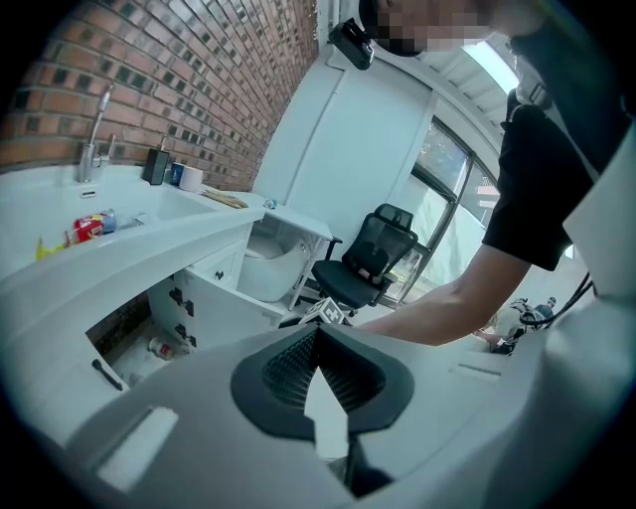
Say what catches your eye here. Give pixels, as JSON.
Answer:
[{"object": "open cabinet", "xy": [128, 337]}]

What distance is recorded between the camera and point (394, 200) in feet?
4.534

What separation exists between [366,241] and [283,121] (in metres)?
1.418

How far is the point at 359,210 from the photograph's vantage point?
1424 millimetres

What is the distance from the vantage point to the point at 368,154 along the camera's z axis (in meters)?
1.248

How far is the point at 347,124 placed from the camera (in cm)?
116.0

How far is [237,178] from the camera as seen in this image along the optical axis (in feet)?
3.481

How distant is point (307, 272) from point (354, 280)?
389mm

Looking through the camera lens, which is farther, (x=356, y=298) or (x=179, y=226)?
(x=356, y=298)

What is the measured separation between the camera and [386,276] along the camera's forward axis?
1.006 m

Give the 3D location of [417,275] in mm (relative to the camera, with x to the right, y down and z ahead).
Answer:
(1447, 330, 1928)

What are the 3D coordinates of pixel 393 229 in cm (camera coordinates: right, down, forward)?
(67.1, -21.4, 125.0)

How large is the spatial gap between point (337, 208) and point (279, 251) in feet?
2.292

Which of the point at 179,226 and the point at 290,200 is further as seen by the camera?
the point at 290,200

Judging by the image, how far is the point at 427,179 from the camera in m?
1.515

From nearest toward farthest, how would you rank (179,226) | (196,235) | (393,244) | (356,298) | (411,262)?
1. (179,226)
2. (196,235)
3. (356,298)
4. (393,244)
5. (411,262)

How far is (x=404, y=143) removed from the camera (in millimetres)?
1186

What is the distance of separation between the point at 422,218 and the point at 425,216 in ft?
0.177
